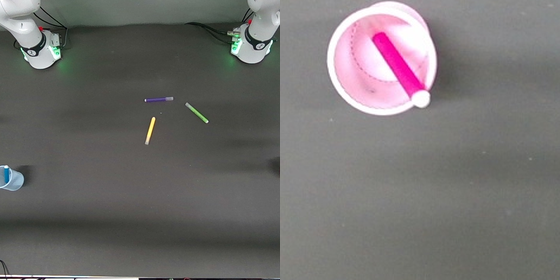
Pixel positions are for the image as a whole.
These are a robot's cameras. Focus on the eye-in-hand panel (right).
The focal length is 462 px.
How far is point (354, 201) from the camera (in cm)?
54.8
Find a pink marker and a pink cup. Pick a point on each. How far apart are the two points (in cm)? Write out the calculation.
Pink marker: pixel (400, 70), depth ≈ 39.3 cm
Pink cup: pixel (356, 71), depth ≈ 45.9 cm
Offset across the image ≈ 4.6 cm
Depth offset = 45.9 - 39.3 = 6.6 cm
Total distance = sqrt(offset across the image^2 + depth offset^2) = sqrt(4.6^2 + 6.6^2) = 8.0 cm
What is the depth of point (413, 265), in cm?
58.3
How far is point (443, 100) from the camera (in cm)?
49.3
